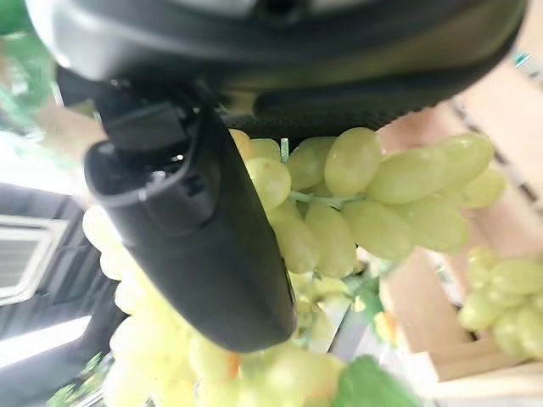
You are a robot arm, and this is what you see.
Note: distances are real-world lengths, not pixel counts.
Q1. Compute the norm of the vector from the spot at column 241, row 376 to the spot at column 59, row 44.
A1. roughly 10.4 cm

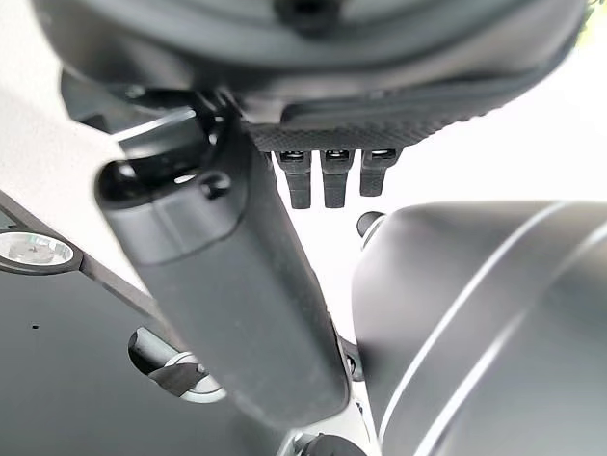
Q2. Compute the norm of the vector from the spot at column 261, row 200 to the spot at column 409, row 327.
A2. roughly 6.2 cm

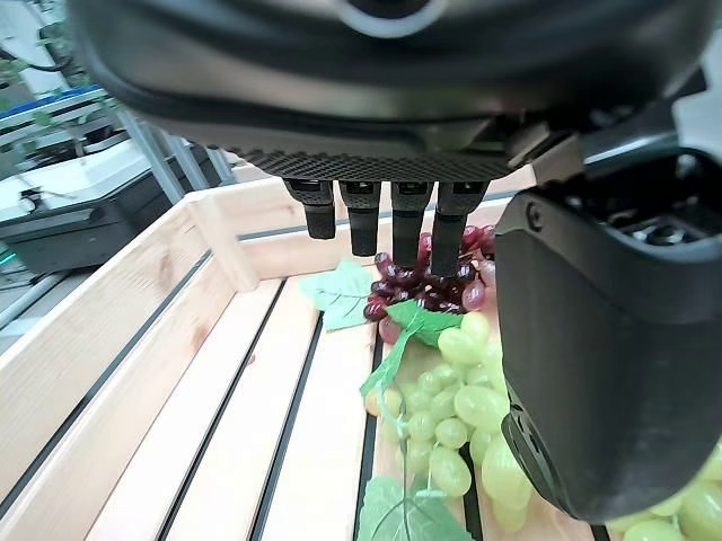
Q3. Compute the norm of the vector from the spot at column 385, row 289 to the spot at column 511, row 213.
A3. roughly 23.0 cm

